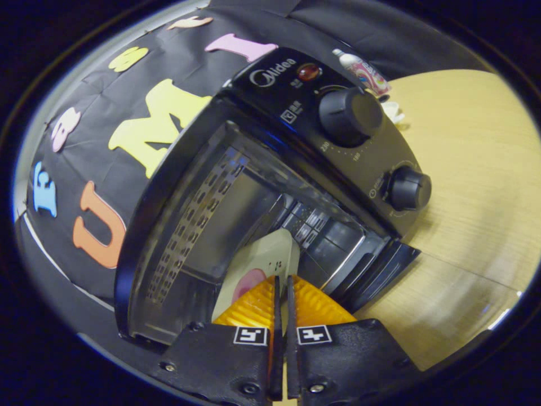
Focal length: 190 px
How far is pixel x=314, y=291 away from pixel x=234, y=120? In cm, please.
12.7 centimetres

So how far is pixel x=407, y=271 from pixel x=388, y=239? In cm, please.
4.3 centimetres

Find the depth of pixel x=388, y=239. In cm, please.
12.6 centimetres

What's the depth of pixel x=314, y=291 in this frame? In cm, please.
10.8 centimetres

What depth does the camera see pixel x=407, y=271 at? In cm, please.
11.8 centimetres

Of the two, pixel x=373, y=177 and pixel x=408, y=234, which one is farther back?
pixel x=408, y=234

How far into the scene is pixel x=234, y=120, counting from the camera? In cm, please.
8.1 centimetres

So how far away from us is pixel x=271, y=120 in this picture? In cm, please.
7.7 centimetres

